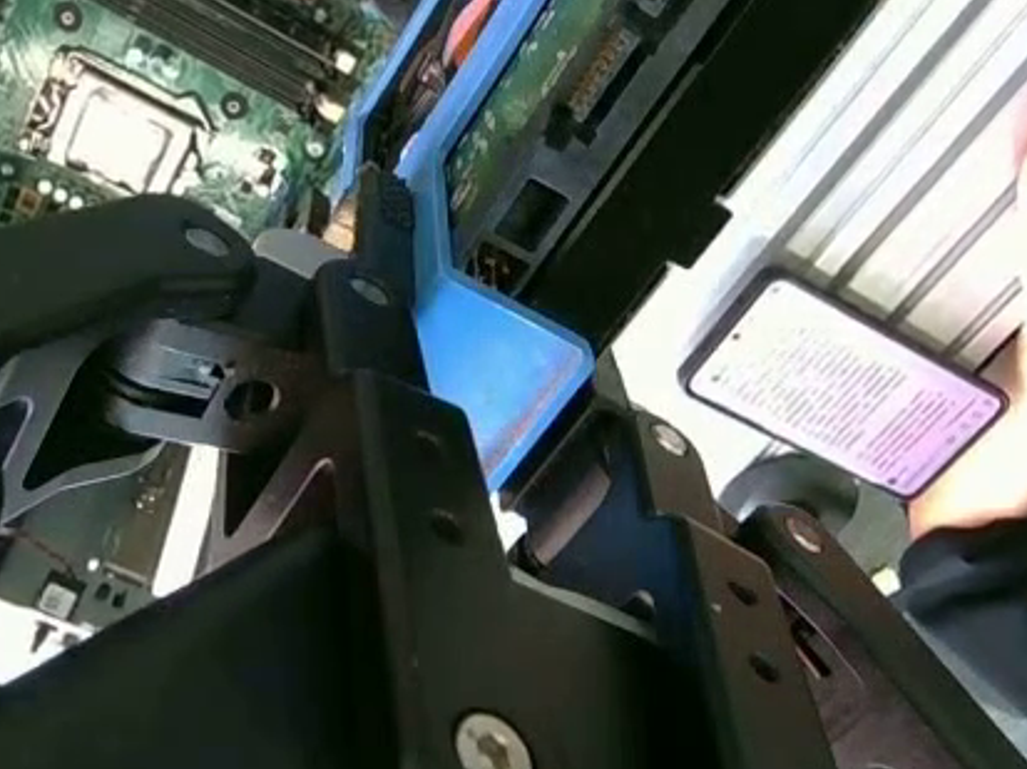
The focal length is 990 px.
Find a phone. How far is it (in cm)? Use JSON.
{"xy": [809, 372], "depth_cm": 49.5}
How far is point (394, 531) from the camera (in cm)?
7.8
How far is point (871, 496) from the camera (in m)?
0.56
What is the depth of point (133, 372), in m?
0.11
